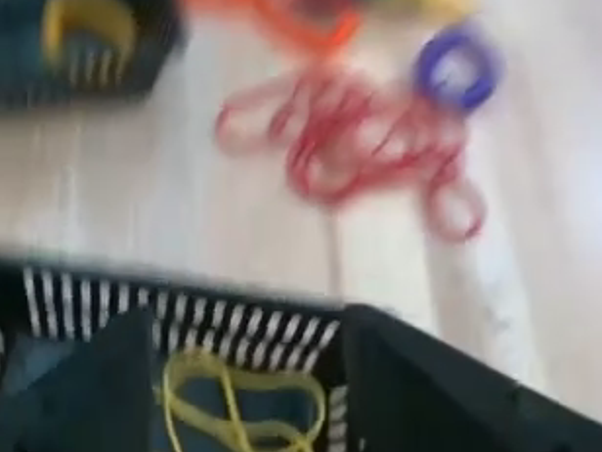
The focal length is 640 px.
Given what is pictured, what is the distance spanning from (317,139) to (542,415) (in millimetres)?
262

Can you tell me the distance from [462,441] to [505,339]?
0.799ft

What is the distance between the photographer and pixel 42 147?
0.284 m

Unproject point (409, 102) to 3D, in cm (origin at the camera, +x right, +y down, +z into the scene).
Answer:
(5.6, -6.6, 35.4)

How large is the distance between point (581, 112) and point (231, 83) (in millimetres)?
198

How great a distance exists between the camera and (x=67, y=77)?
0.265m

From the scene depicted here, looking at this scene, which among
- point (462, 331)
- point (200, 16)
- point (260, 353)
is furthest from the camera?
point (200, 16)

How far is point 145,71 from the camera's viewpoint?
27.3cm

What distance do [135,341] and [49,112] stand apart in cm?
24.1

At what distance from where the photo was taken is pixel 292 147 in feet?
1.052

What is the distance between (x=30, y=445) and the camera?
57 millimetres

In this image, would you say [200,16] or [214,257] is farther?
[200,16]

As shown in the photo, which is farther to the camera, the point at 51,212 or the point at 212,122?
the point at 212,122

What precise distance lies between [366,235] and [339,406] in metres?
0.085

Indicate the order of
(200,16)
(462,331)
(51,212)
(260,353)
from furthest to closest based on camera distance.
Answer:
(200,16), (462,331), (51,212), (260,353)

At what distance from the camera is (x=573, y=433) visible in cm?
7.0

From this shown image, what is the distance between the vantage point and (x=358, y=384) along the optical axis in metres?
0.102

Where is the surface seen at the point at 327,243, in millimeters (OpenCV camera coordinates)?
(11, 8, 302)

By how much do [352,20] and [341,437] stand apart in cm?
23.1

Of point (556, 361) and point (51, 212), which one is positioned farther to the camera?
point (556, 361)

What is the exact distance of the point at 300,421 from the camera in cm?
25.8

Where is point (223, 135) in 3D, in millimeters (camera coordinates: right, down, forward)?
(-39, -45, 314)

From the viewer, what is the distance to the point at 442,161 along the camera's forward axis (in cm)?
34.1
